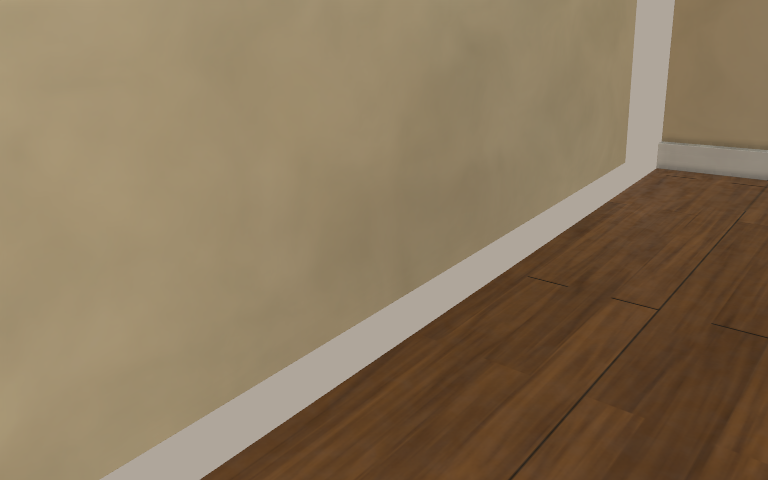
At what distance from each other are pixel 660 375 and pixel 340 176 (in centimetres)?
87.8

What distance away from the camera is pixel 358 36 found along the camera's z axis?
4.789 feet

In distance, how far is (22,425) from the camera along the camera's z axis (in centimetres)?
104.3

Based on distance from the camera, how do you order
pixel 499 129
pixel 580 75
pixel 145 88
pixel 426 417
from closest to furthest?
pixel 145 88 → pixel 426 417 → pixel 499 129 → pixel 580 75

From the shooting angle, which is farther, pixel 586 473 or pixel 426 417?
pixel 426 417

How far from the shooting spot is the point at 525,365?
1.420m

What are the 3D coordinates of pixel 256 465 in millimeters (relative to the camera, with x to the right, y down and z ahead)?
(-250, 442, 1177)

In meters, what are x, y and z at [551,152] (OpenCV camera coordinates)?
(0.653, -0.341, 2.341)

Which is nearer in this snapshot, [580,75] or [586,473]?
[586,473]

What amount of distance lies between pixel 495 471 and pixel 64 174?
3.043 feet

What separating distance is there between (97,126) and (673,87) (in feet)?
8.175

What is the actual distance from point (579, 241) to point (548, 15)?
80.5 cm

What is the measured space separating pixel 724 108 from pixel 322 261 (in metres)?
2.043

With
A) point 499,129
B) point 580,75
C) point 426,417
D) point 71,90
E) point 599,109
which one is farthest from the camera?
point 599,109

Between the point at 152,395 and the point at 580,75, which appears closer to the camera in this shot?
the point at 152,395

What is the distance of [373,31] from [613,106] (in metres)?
1.616

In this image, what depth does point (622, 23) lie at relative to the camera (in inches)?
102.70

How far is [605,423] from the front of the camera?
1.212 meters

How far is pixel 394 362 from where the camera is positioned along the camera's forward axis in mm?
1475

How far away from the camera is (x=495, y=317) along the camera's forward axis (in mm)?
1641

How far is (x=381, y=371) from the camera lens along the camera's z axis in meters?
1.443

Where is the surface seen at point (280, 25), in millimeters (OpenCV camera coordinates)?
(-221, -459, 1284)

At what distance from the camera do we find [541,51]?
2133mm
